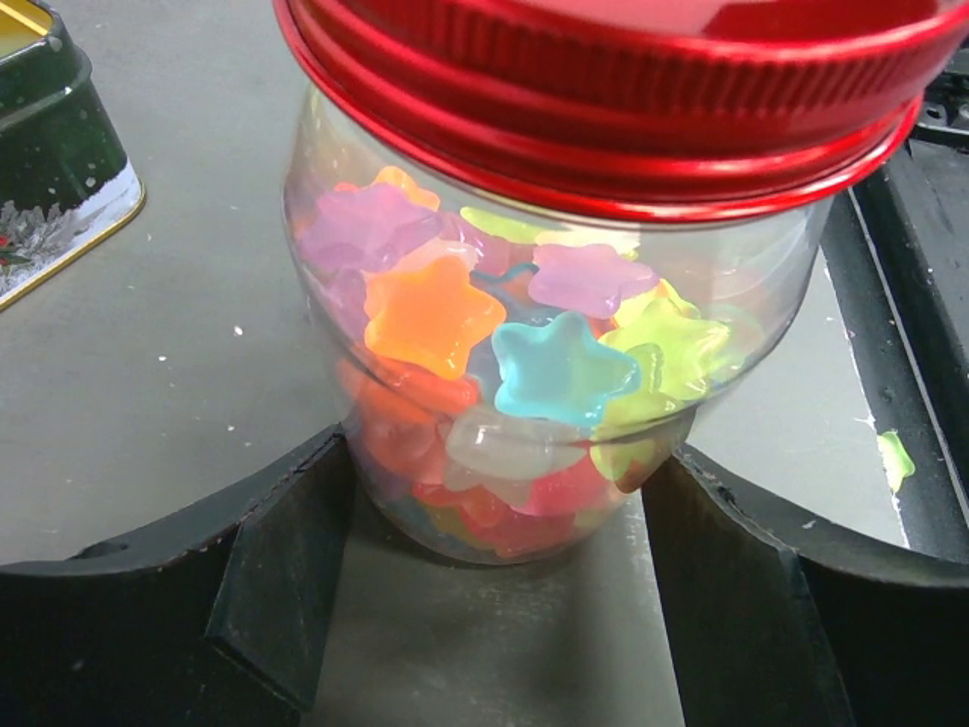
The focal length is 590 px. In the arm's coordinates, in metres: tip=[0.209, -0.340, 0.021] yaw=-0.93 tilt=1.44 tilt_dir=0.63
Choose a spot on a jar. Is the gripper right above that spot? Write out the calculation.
Jar: at (517, 314)
Going straight down, the gripper lands at: (491, 458)
Offset right in the picture ≈ -0.005 m (measured in the arm's xy plane; from this camera angle, the point appears right of the landing spot)
Offset up in the picture ≈ -0.015 m (measured in the arm's xy plane; from this camera angle, the point appears above the landing spot)
Picture right, in the arm's axes = (cos(yaw), sin(yaw)) = (cos(-0.93), sin(-0.93)) = (0.598, -0.802)
Picture up, in the arm's axes = (-sin(yaw), cos(yaw)) = (0.802, 0.598)
Move = offset right × picture right + offset up × picture up = -0.005 × (0.598, -0.802) + (-0.015) × (0.802, 0.598) = (-0.015, -0.005) m
Goal = tip + move = (0.209, -0.340) + (-0.015, -0.005) = (0.194, -0.345) m
Length of the move = √((-0.015)² + (-0.005)²) = 0.016 m
Lined up (within 0.02 m)? 0.016 < 0.02, so yes
